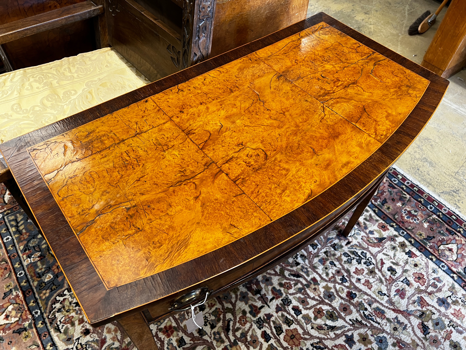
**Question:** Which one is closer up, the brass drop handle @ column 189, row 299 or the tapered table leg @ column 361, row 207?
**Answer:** the brass drop handle

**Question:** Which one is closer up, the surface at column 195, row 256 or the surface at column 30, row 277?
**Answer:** the surface at column 195, row 256

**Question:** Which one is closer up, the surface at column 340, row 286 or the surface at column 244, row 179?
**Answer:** the surface at column 244, row 179

